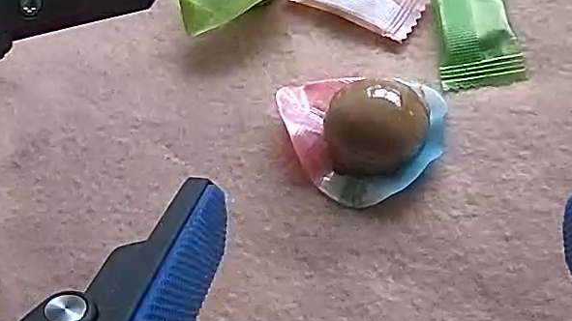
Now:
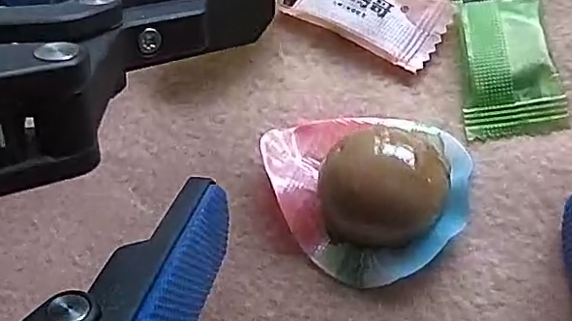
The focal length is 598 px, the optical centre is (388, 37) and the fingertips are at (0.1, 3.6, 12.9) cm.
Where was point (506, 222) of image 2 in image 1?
[476, 152]
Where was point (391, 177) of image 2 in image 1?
[381, 115]
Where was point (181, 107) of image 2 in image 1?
[205, 78]
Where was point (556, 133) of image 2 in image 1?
[515, 84]
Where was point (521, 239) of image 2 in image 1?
[488, 163]
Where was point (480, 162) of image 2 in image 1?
[454, 107]
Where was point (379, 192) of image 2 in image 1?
[372, 129]
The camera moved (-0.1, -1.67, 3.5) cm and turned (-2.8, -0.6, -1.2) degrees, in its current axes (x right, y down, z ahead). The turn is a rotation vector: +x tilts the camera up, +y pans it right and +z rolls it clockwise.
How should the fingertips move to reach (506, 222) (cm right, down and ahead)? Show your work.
In image 1: (476, 152)
Lens distortion: small
Without the rotation = (476, 152) rotated by (2.8, 0.6, 1.2) degrees = (480, 124)
Shift in y = 124 − 222 = -98 px
Pixels from centre = 124 − 37 = 87 px
Depth = (focal length × move down − pixels from centre × move ahead) ÷ shift = (598 × (-1.67) − 87 × 3.5) ÷ (-98) = (-998.66 − 304.5) ÷ (-98) = -1303.16 ÷ (-98) = 13.3 cm
Right of the camera ≈ 2.7 cm
Down from the camera ≈ 4.3 cm
Offset = (right, down, depth) − fingertips = (2.7, 4.3, 13.3) − (0.1, 3.6, 12.9) = (2.6, 0.7, 0.4) cm
Would closing now pinch that exact spot? maybe
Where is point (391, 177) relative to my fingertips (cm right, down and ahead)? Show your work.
In image 1: (381, 115)
Lens distortion: small
Without the rotation = (381, 115) rotated by (2.8, 0.6, 1.2) degrees = (386, 85)
Shift in y = 85 − 177 = -92 px
Pixels from centre = 85 − 37 = 48 px
Depth = (focal length × move down − pixels from centre × move ahead) ÷ shift = (598 × (-1.67) − 48 × 3.5) ÷ (-92) = (-998.66 − 168) ÷ (-92) = -1166.66 ÷ (-92) = 12.7 cm
Right of the camera = (x − centre x) × depth ÷ focal length = (391 − 388) × 12.7 ÷ 598 = 0.1 cm
Down from the camera = (y − centre y) × depth ÷ focal length = (177 − 37) × 12.7 ÷ 598 = 3.0 cm
Offset = (right, down, depth) − fingertips = (0.1, 3.0, 12.7) − (0.1, 3.6, 12.9) = (0.0, -0.6, -0.2) cm
Would closing now pinch that exact spot? yes
